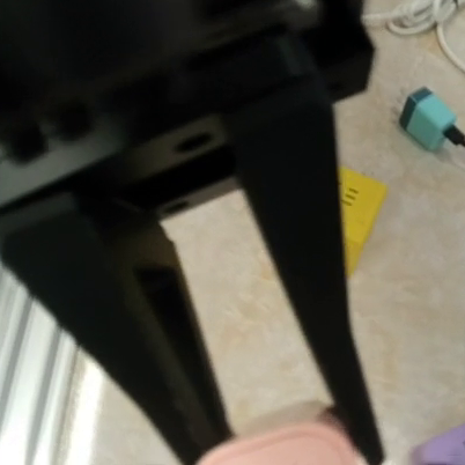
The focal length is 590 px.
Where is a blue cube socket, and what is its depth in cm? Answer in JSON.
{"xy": [425, 118], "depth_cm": 52.4}
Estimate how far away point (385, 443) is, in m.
0.396
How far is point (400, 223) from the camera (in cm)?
50.1
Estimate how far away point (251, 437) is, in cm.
8.7
